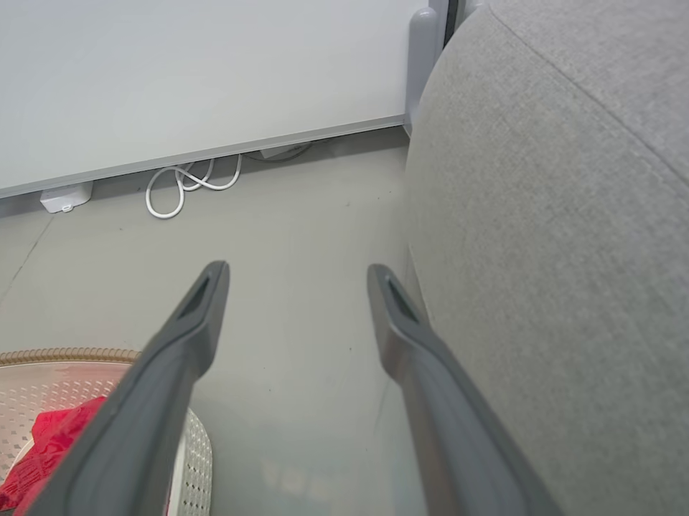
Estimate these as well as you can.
(1) Give the depth of the flat white wall panel at (x=131, y=86) relative to the camera. I need it in metres. Tell me briefly.
Solution: It's about 0.506 m away.
(2) Estimate the real-world distance between the small white box at (x=65, y=198) and the spot at pixel (x=535, y=44). I need it in metres. Tell me briefly.
Solution: They're about 0.807 m apart.
(3) Where along the depth axis is the small white box at (x=65, y=198), counting from the camera? I need it in metres. Tell me briefly.
Solution: Depth: 0.643 m.
(4) I wonder if the spot at pixel (x=677, y=22) is further away from the camera than the spot at pixel (x=258, y=82).
Solution: No
(5) Tell me which of the spot at pixel (x=535, y=44) and the spot at pixel (x=288, y=443) is more distant from the lens. Tell me briefly.
Solution: The farther one is the spot at pixel (x=288, y=443).
(6) What's the camera depth reading for the spot at pixel (x=351, y=353)? I need it in metres. Tell me briefly.
Solution: 0.444 m.
